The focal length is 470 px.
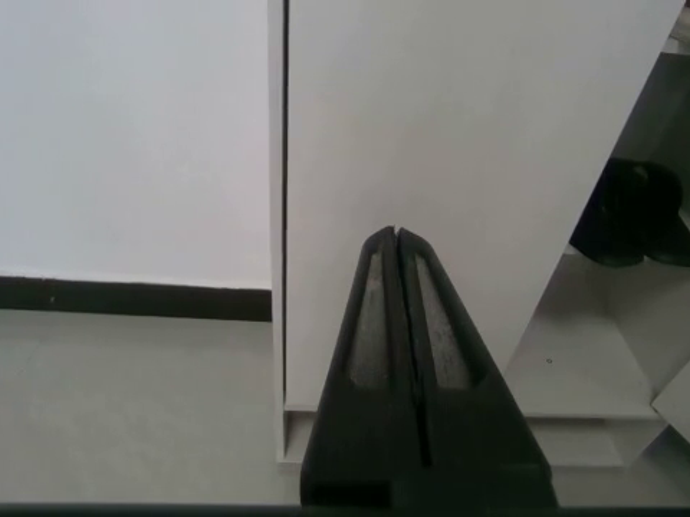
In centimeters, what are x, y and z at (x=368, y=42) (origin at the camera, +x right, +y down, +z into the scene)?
(1.3, -11.5, 25.1)

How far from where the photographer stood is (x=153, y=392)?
2.096 feet

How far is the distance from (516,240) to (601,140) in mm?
88

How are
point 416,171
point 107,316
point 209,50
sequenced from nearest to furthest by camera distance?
point 416,171 < point 209,50 < point 107,316

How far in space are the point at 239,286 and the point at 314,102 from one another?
0.477 metres

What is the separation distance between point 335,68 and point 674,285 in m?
0.500

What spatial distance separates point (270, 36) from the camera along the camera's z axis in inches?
9.62

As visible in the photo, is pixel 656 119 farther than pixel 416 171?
Yes

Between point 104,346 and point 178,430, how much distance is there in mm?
184

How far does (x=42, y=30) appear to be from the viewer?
0.494m

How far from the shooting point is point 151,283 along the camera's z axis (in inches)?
27.51

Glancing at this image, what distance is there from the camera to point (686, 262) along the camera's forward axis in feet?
1.431

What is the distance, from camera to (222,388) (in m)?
0.653

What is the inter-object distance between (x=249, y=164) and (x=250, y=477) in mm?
381

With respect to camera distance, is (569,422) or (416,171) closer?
(416,171)

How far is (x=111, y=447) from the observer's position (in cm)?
58.0

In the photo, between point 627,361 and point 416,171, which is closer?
point 416,171

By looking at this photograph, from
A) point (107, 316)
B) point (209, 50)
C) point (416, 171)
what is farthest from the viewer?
point (107, 316)

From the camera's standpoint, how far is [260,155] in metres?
0.576

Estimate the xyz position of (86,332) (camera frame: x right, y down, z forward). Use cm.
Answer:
(-38.0, 10.9, 70.1)

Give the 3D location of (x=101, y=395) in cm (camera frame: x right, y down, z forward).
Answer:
(-32.3, 18.2, 63.0)

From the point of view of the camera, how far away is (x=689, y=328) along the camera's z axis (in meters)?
0.510

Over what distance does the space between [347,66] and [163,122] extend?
36.7 cm
